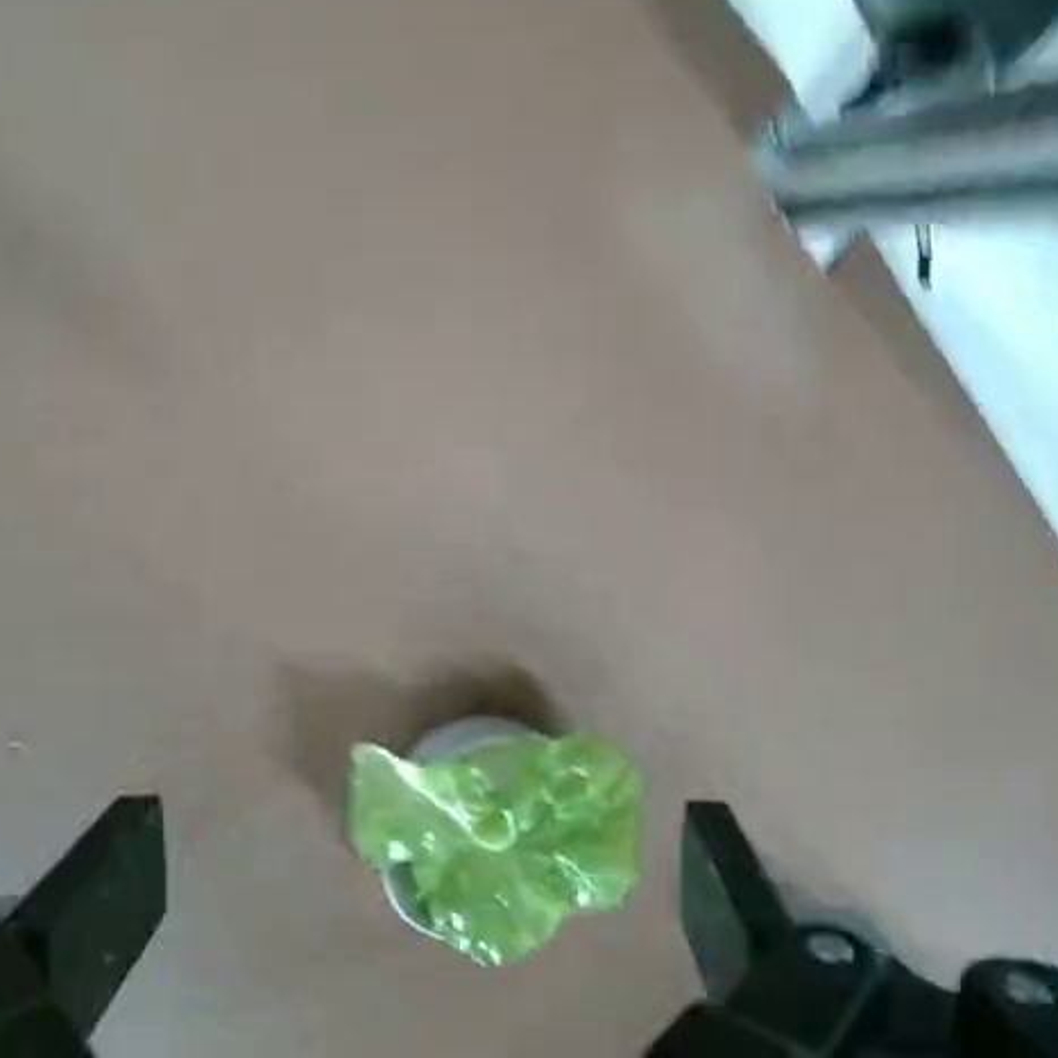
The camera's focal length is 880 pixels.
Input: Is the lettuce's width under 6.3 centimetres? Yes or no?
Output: No
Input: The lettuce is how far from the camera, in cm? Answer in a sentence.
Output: The scene depth at the lettuce is 41.0 centimetres.
